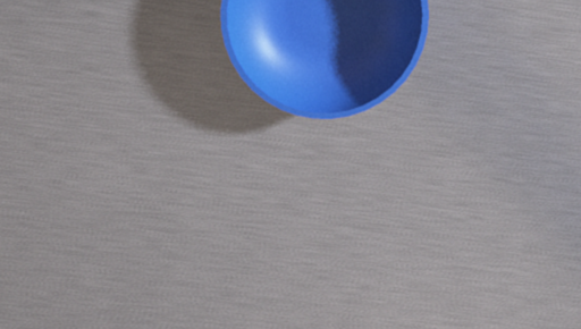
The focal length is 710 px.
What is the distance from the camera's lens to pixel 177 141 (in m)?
0.383

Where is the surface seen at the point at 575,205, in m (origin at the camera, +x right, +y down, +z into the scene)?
(0.160, 0.023, 0.390)

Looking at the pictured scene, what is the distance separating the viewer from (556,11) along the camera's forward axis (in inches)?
13.71

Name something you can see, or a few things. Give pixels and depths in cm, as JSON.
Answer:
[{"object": "bowl", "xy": [325, 15], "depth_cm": 34.9}]

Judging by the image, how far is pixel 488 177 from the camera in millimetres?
385

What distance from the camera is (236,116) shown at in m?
0.376

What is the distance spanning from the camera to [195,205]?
0.398 meters

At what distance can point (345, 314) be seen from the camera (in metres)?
0.423

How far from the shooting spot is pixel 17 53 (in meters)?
0.366

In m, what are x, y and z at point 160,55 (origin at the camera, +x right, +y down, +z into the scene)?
(-0.066, -0.056, 0.364)

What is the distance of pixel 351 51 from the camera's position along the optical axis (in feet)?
1.167
